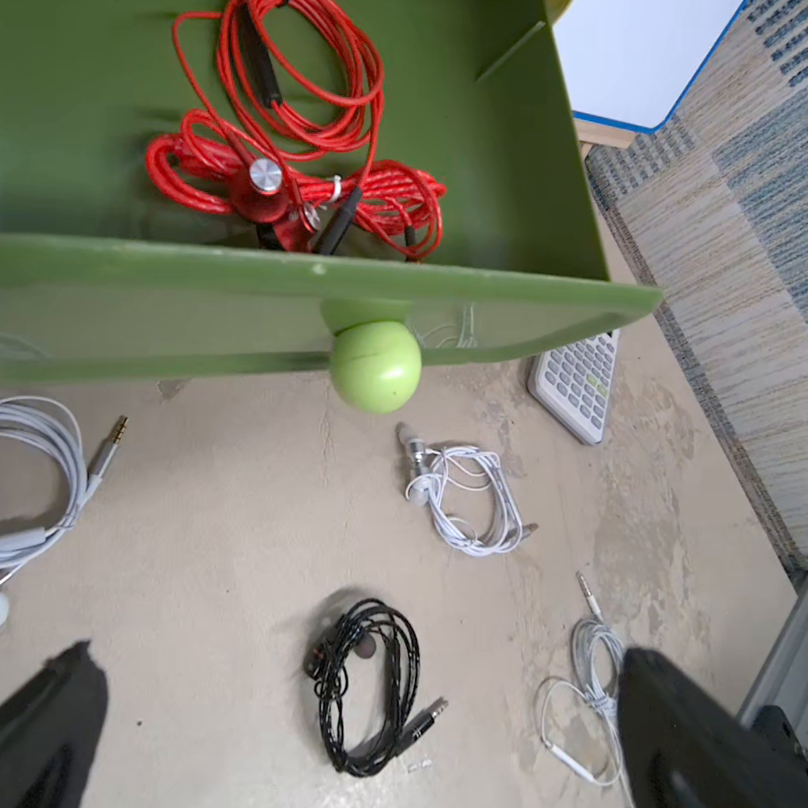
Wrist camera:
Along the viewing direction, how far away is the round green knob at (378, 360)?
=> 13.2 cm
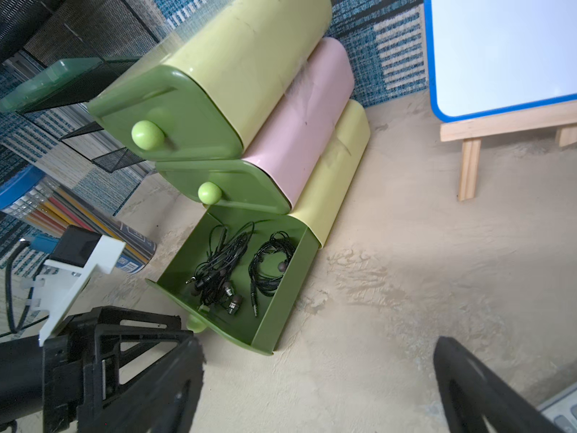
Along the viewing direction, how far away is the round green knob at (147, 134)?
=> 21.3 cm
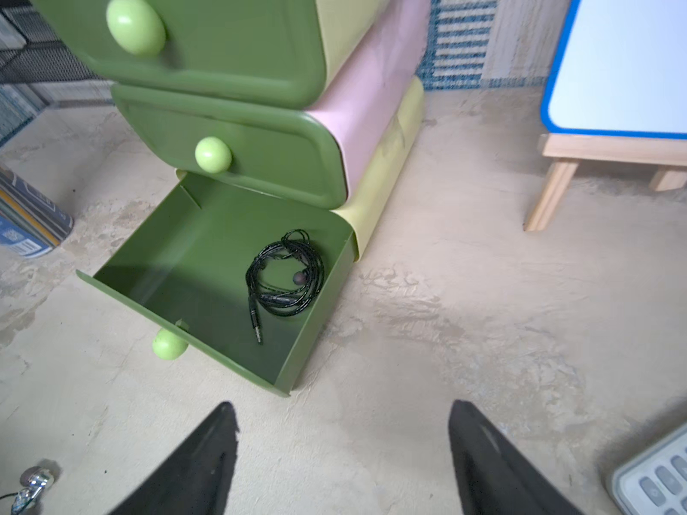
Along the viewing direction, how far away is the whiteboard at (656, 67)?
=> 18.6 cm
